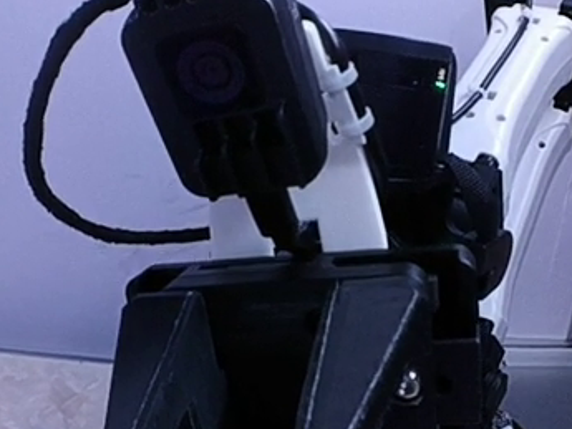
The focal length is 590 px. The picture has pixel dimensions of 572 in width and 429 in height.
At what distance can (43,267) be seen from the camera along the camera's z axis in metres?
0.642

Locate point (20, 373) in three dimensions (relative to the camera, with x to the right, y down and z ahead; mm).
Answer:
(-279, 161, 555)

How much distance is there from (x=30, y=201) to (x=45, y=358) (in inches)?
6.88

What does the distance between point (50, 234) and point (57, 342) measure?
14.3 cm

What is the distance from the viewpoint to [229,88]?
0.122m

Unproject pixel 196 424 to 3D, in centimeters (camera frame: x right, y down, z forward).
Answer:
(-2.2, 5.0, 13.2)

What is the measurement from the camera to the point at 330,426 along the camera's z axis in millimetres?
99

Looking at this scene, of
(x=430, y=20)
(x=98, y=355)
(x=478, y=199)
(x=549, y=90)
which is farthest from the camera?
(x=98, y=355)

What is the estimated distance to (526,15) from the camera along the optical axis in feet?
1.177

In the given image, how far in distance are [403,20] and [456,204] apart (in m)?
0.367

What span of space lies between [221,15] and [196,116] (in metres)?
0.024

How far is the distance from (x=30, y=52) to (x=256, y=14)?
0.536 meters

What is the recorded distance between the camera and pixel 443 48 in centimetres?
21.0

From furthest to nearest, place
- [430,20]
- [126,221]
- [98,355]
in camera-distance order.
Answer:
[98,355], [126,221], [430,20]

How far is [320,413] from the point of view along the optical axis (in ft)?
0.335

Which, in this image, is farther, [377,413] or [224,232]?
[224,232]

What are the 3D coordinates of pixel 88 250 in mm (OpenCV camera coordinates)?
(-222, 39, 635)

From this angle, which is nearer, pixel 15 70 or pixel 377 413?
pixel 377 413

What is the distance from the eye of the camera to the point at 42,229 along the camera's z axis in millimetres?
627

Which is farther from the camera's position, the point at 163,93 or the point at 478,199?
the point at 478,199

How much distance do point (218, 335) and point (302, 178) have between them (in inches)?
1.92

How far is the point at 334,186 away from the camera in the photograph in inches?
6.18

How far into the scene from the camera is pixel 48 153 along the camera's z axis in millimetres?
598
